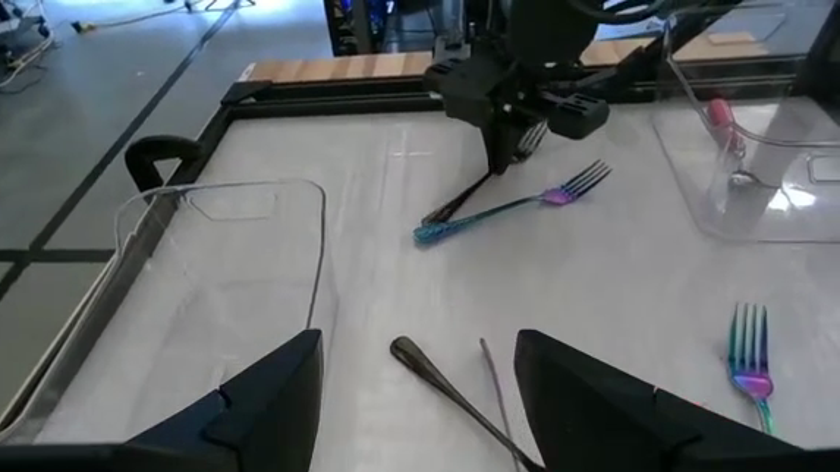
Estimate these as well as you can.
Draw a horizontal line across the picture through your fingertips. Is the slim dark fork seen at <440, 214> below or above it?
Above

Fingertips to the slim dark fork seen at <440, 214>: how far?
15.8 in

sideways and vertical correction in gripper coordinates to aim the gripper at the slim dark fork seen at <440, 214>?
Right by 2.2 in, then down by 2.5 in

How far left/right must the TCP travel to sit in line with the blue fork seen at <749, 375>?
Right by 10.4 in

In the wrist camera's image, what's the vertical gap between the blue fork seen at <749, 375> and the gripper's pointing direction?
Down by 5.4 in

